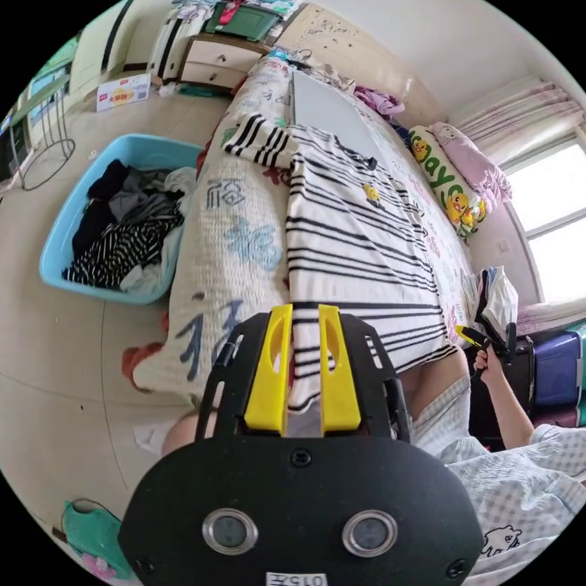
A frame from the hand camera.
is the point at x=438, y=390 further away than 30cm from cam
yes

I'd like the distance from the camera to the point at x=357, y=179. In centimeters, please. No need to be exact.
50cm

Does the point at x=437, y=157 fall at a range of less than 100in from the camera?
yes

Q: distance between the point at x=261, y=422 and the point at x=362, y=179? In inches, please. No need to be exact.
25in

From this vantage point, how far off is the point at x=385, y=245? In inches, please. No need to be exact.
18in

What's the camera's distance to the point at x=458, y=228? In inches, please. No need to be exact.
49in

